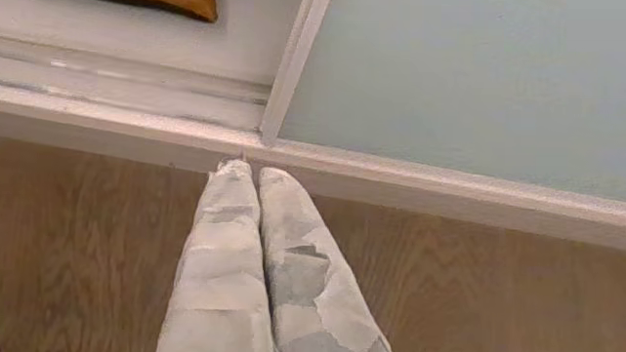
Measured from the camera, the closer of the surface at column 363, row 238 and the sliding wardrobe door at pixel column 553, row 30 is the sliding wardrobe door at pixel column 553, row 30.
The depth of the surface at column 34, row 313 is 66 centimetres.
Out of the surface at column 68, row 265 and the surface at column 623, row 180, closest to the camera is the surface at column 68, row 265.
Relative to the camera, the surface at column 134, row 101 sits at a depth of 74 centimetres.
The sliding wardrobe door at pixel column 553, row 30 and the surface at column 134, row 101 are 45 centimetres apart.
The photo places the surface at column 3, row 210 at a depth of 71 centimetres.
